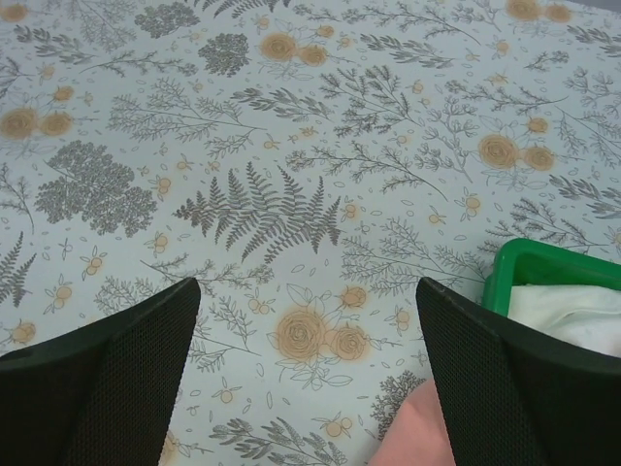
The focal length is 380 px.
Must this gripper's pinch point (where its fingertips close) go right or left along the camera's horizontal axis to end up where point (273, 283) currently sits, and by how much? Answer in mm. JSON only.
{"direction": "left", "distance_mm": 32}

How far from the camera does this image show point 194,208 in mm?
360

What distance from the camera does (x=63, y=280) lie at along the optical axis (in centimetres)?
33.7

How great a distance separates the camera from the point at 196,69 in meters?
0.415

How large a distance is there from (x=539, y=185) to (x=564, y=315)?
143 millimetres

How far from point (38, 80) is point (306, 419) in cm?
44.6

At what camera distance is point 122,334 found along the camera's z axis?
90 mm

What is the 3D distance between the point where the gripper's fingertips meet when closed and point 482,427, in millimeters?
77

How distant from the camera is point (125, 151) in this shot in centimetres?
38.1

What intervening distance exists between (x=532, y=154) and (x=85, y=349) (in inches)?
16.36

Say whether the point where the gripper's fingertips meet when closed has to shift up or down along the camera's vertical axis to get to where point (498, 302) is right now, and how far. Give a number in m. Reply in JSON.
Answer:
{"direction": "down", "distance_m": 0.027}

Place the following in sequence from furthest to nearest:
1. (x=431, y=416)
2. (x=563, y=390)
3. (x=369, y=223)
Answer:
1. (x=369, y=223)
2. (x=431, y=416)
3. (x=563, y=390)

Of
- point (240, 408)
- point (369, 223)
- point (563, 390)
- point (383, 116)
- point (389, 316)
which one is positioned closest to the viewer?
point (563, 390)

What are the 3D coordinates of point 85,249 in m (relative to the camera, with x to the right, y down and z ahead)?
(-0.206, 0.011, 0.347)

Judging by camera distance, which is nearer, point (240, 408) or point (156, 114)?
point (240, 408)

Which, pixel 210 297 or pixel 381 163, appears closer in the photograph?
pixel 210 297

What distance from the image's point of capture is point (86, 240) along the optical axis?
350 millimetres

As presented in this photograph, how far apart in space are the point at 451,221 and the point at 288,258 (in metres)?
0.155

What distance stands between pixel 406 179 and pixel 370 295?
0.120 meters

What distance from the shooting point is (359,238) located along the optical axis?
35.0cm

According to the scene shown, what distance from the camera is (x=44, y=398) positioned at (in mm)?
64

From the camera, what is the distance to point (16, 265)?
34.2 cm

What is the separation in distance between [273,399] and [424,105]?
1.053ft

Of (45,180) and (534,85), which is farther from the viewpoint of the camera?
(534,85)

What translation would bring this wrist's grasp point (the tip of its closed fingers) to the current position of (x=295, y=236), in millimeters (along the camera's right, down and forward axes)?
(-13, -20, 201)

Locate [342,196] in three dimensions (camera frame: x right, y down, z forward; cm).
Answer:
(3.0, -3.9, 36.4)

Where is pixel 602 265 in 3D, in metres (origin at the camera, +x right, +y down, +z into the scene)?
(0.214, 0.021, 0.277)
